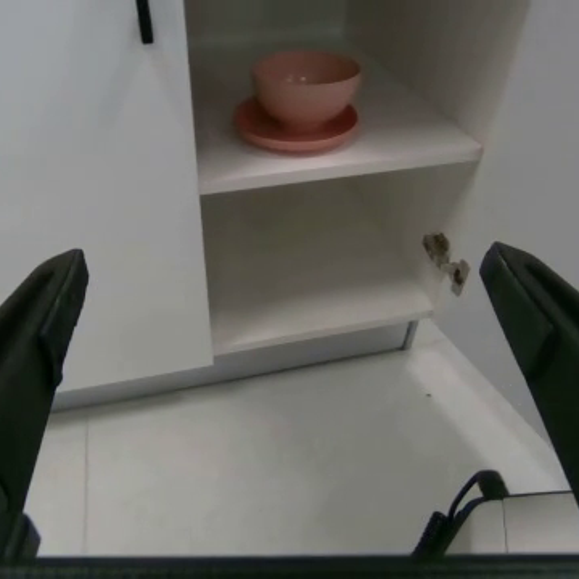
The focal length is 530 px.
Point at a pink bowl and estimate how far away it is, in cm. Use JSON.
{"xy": [296, 102], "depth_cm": 64.3}
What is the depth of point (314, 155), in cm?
64.6
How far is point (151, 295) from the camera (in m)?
0.664
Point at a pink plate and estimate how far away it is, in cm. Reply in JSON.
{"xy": [261, 131], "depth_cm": 66.0}
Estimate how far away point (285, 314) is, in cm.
83.3
